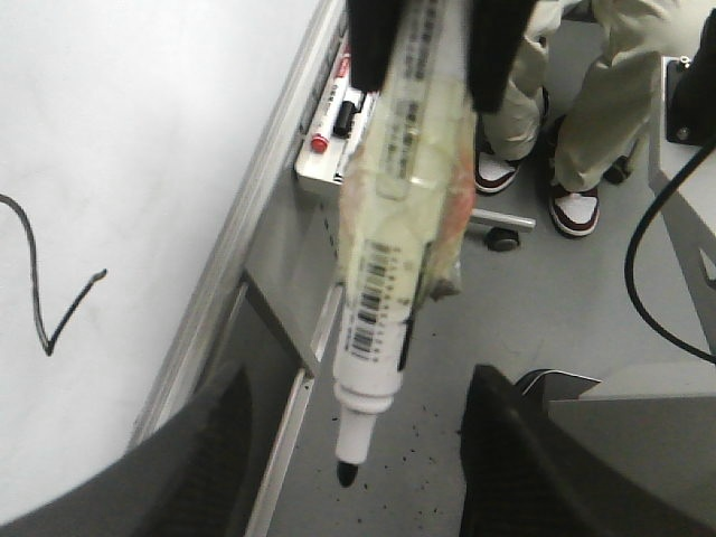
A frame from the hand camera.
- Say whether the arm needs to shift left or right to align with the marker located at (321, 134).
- left
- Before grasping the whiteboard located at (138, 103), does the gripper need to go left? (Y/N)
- Y
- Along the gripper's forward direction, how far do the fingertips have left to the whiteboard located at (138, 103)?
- 17.6 cm
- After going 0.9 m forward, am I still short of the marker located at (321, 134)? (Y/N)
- N
